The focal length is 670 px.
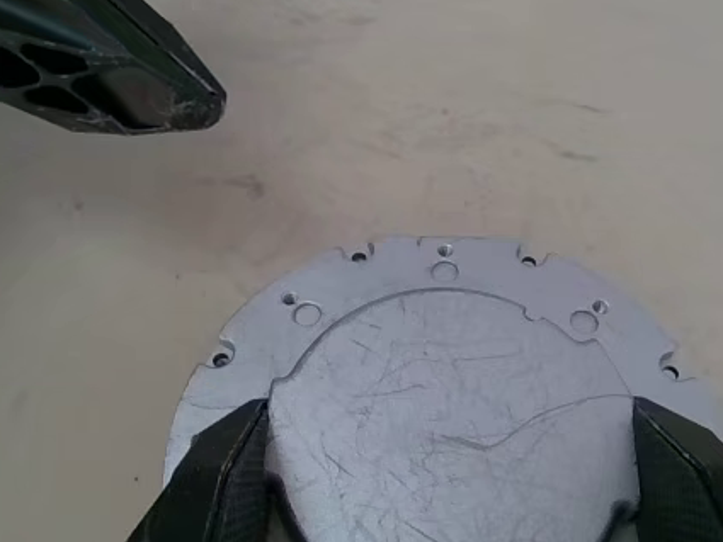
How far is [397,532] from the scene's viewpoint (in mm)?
87

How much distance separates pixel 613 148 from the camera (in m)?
0.192

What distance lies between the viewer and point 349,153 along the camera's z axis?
191 mm

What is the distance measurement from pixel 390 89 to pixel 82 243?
0.327 ft

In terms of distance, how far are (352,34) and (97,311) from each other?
0.123m

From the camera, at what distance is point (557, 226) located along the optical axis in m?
0.175

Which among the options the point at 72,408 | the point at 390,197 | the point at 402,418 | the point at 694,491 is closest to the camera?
the point at 694,491

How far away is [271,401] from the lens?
101 millimetres

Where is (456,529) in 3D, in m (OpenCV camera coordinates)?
(0.013, 0.035, 0.087)

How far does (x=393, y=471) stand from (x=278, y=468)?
17 millimetres

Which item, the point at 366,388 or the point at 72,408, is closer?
the point at 366,388

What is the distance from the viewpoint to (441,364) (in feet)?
0.337

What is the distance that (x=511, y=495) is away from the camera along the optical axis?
0.295ft

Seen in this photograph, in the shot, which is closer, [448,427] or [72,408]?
[448,427]

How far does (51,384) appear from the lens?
146mm

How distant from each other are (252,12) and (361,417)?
0.569 ft

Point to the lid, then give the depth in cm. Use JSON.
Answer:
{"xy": [453, 469], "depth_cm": 9.2}

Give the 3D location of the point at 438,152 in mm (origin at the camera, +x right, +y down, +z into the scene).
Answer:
(22, -33, 192)
